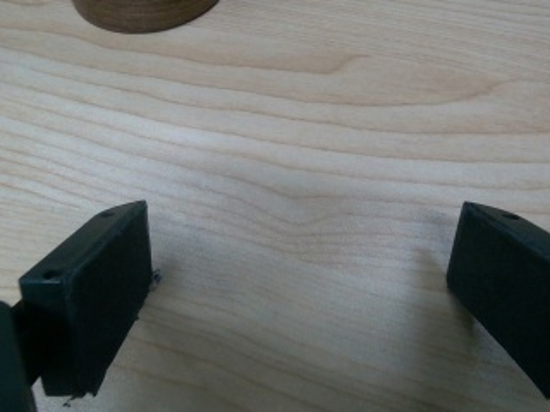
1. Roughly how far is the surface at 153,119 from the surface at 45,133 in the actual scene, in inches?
About 1.4 in.
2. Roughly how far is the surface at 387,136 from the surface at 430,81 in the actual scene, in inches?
About 1.2 in.
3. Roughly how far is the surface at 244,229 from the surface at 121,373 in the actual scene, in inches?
About 1.9 in.
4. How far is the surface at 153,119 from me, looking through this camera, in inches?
About 5.0 in.
